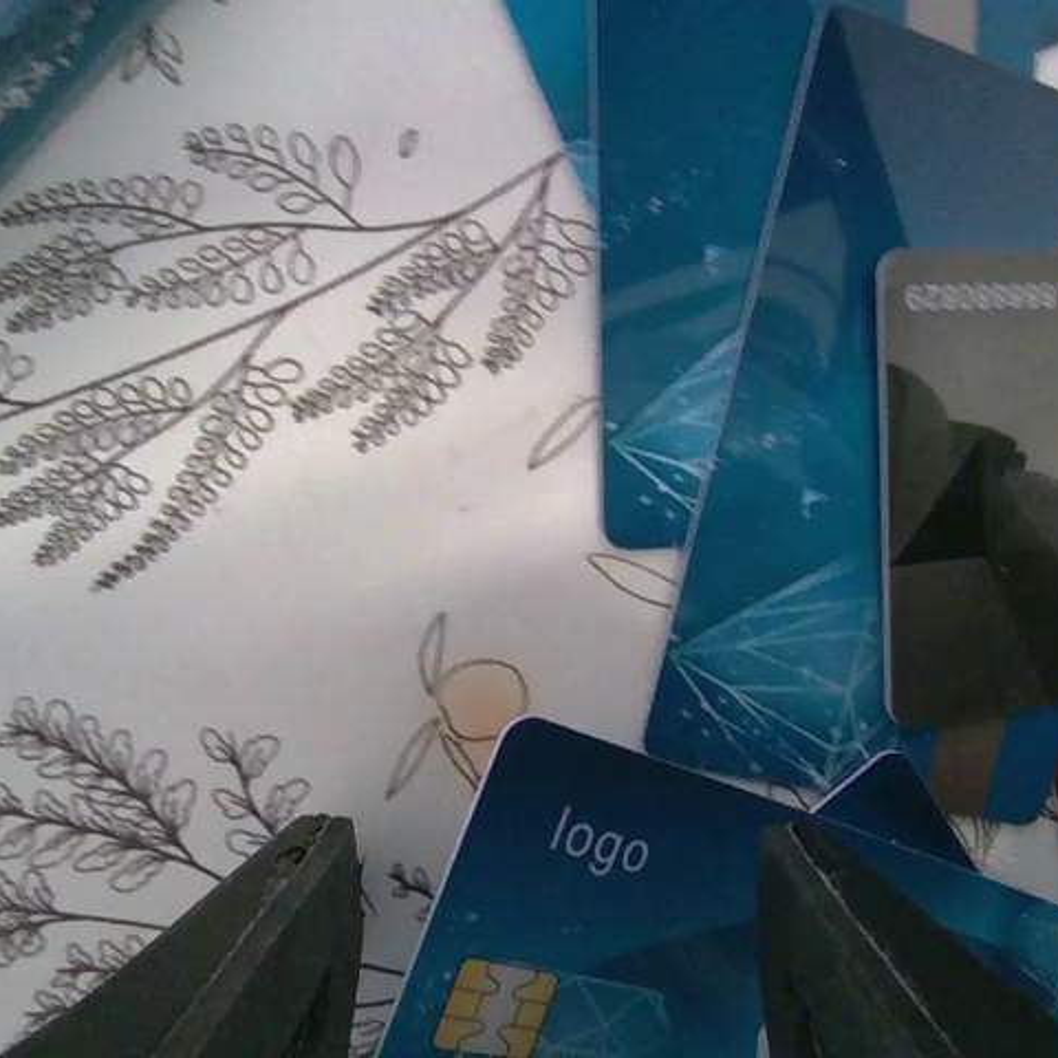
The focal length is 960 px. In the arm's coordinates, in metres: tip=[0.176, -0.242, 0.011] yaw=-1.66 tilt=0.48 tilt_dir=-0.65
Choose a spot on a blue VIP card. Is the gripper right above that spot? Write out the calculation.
Blue VIP card: at (585, 957)
Spot straight below the gripper: (557, 860)
Offset right in the image ≈ 0.003 m
Offset up in the image ≈ -0.011 m
Image right, in the arm's axes = (cos(yaw), sin(yaw)) = (cos(-1.66), sin(-1.66)) = (-0.089, -0.996)
Image up, in the arm's axes = (-sin(yaw), cos(yaw)) = (0.996, -0.089)
Move = offset right * image right + offset up * image up = 0.003 * (-0.089, -0.996) + (-0.011) * (0.996, -0.089) = (-0.011, -0.002) m
New position = tip + move = (0.176, -0.242) + (-0.011, -0.002) = (0.165, -0.244) m
Distance to move = sqrt((-0.011)^2 + (-0.002)^2) = 0.011 m
Lined up (within 0.02 m)? 0.011 < 0.02, so yes
